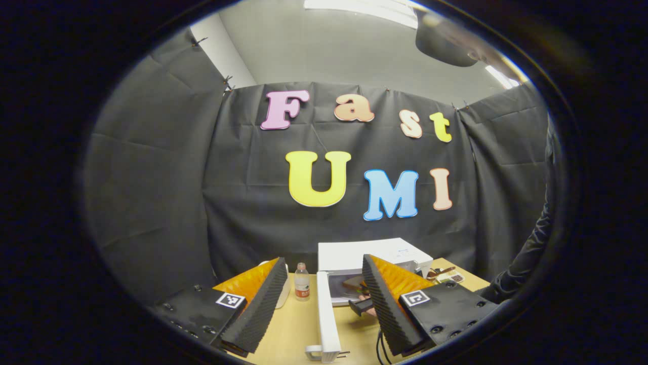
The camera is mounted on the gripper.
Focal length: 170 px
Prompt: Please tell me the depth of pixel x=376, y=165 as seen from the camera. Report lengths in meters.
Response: 0.892

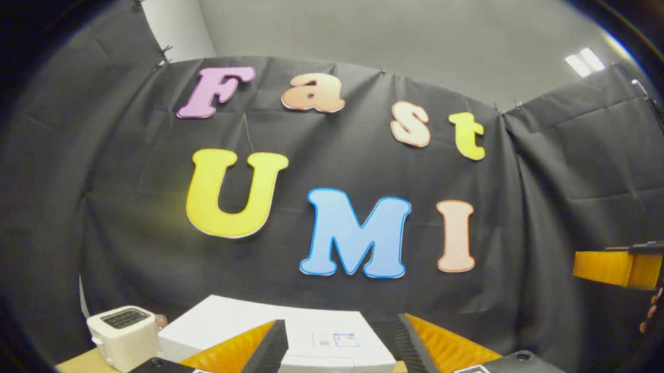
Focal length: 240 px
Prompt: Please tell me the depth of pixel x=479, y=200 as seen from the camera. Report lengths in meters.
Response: 0.870

